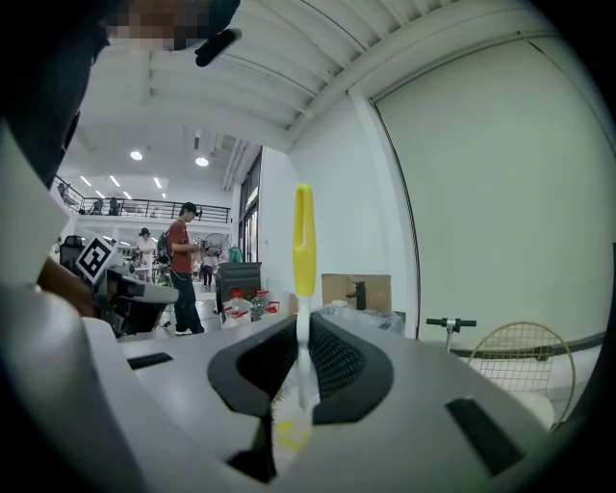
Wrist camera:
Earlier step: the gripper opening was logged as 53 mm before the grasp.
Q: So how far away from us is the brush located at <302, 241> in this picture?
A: About 11 cm
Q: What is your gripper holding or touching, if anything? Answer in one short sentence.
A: My gripper is holding a brush-like tool with a yellow and white handle.
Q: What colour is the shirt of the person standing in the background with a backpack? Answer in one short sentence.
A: The shirt is a rusty red.
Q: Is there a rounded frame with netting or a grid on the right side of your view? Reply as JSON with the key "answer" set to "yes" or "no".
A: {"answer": "yes"}
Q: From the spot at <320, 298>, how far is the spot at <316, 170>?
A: About 126 cm
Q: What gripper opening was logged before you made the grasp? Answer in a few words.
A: 53 mm
